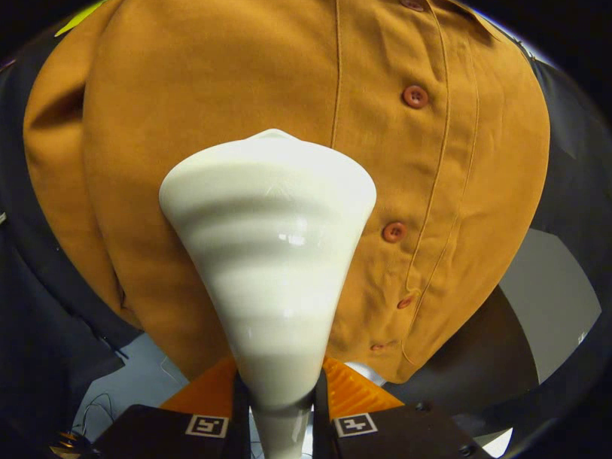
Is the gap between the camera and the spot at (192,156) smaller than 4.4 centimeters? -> No
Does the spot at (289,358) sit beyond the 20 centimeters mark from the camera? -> No
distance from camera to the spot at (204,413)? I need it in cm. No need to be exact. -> 6 centimeters, roughly.
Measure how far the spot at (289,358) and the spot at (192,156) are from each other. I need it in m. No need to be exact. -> Straight line: 0.11 meters.
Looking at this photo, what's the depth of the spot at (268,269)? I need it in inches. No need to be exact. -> I'd estimate 4 inches.
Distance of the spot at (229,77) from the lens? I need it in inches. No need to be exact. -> The spot at (229,77) sits about 3 inches away.
